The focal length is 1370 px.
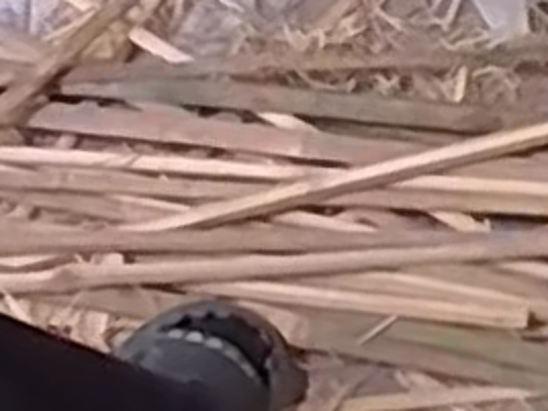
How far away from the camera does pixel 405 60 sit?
1.276 meters

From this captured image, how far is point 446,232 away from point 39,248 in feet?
1.123

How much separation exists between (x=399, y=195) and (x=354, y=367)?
0.510 feet

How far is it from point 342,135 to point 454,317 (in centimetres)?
20.1

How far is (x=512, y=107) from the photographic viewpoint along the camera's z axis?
1.249m

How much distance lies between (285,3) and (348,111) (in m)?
0.165

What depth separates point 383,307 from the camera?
1.140m

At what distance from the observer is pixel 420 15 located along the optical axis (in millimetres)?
1322

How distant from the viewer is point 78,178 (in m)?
1.227

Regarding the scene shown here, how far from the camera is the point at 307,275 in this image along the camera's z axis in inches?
45.33

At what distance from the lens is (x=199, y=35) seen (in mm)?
1311

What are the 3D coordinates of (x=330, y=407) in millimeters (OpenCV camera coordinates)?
(46, 162, 1114)

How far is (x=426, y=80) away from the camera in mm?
1257

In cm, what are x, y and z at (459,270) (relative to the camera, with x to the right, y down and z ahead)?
(15.5, 5.5, 114.7)

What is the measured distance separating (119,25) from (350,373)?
406mm

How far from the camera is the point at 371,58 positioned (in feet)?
4.178

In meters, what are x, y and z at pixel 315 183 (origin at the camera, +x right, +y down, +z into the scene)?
(0.036, -0.019, 1.188)
